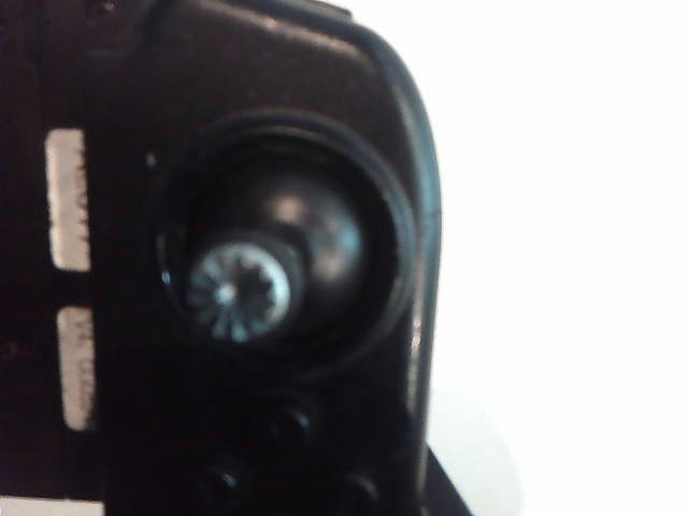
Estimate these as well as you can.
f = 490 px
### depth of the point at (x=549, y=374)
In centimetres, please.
10.3 centimetres

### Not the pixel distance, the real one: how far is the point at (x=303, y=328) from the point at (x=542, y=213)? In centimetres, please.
5.4 centimetres

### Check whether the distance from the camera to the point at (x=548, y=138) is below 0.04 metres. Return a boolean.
False

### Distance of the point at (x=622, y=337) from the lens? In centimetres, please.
10.0 centimetres

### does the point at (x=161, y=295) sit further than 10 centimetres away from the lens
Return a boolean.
False

